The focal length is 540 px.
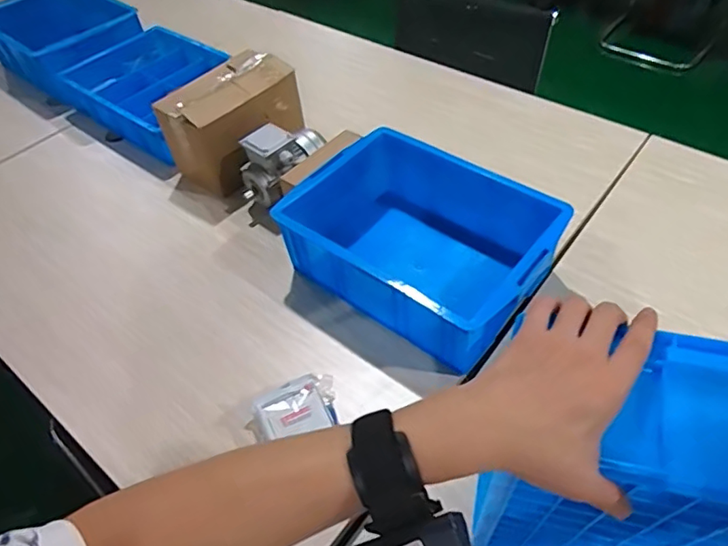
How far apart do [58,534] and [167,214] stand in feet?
3.323

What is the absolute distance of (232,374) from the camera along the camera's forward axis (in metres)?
0.943

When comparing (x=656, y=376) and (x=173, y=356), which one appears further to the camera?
(x=173, y=356)

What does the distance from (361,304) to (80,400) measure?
0.577 metres

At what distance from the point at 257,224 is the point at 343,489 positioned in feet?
2.926

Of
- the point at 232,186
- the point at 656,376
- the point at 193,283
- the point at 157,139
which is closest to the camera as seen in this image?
the point at 656,376

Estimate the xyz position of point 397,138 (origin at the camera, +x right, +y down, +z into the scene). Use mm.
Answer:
(63, -252, 1012)

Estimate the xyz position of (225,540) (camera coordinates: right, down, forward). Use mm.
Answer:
(-74, 142, 294)

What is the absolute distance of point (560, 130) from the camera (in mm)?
1254

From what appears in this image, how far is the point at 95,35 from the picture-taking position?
187.3 cm

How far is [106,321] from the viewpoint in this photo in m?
1.095

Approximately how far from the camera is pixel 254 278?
101.3cm

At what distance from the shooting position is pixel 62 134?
156.4 centimetres

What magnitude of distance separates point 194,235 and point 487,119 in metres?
0.761

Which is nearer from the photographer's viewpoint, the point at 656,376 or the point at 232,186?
the point at 656,376

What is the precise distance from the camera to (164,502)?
307mm

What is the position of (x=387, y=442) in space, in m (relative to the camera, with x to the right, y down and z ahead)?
(0.013, 0.094, 0.301)

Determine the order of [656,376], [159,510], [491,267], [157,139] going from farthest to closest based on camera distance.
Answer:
1. [157,139]
2. [491,267]
3. [656,376]
4. [159,510]

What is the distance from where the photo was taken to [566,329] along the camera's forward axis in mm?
355

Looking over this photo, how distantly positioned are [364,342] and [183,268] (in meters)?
0.420

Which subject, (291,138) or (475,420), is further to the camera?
(291,138)

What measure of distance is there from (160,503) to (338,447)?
0.102 m

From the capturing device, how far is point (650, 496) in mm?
344
